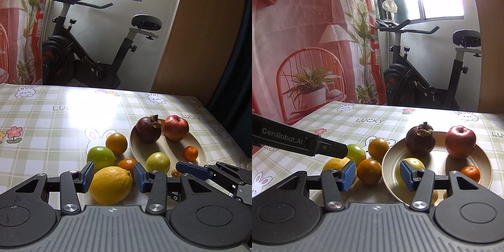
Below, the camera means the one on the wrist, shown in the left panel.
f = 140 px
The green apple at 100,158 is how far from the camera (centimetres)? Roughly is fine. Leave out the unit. 23
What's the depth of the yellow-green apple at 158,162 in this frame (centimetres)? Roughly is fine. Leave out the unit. 25
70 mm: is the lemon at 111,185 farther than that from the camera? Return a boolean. true
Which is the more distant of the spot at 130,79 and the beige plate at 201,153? spot at 130,79
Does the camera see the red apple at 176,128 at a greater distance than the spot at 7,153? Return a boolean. true
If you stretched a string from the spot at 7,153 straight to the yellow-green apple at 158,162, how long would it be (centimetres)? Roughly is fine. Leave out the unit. 29
